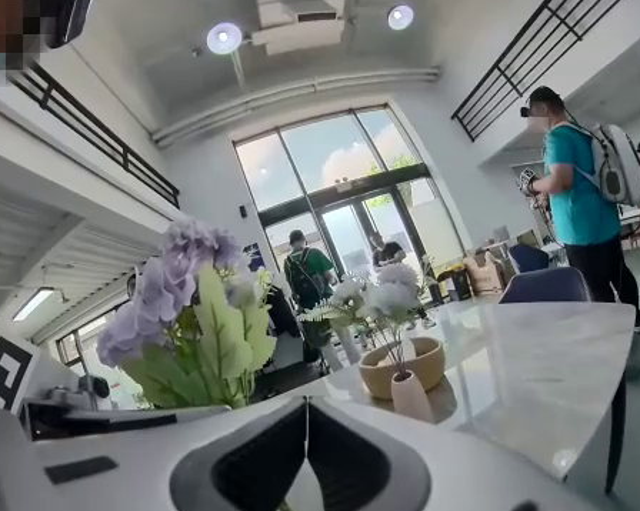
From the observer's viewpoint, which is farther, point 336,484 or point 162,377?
point 162,377

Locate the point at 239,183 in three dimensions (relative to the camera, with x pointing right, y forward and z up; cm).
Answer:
(-126.3, 330.0, 117.8)

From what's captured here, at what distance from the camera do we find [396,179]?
3840mm

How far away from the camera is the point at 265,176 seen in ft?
11.71

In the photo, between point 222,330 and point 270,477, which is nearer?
point 270,477

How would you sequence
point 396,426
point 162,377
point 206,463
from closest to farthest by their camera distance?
point 206,463
point 396,426
point 162,377

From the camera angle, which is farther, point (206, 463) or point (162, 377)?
point (162, 377)

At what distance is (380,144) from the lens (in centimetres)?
395.5

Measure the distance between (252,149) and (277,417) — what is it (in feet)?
13.86

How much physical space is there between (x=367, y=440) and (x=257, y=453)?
41 mm

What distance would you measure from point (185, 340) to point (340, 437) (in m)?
0.11

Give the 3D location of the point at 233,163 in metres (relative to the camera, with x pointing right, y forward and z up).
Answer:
(-1.386, 3.344, 1.549)

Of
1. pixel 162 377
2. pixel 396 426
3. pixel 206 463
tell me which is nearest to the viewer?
pixel 206 463

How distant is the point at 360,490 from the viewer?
5.1 cm

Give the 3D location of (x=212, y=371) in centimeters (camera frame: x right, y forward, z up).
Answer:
(-7.1, 11.8, -7.5)

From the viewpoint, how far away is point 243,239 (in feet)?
10.44

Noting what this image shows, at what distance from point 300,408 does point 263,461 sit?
0.03 m

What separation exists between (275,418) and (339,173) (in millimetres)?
4007

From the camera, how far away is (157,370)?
0.11 m

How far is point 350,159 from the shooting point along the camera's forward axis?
3.84 meters

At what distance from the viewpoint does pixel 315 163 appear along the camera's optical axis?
12.255 feet

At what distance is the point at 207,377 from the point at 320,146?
4.23m

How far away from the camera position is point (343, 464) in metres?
0.06
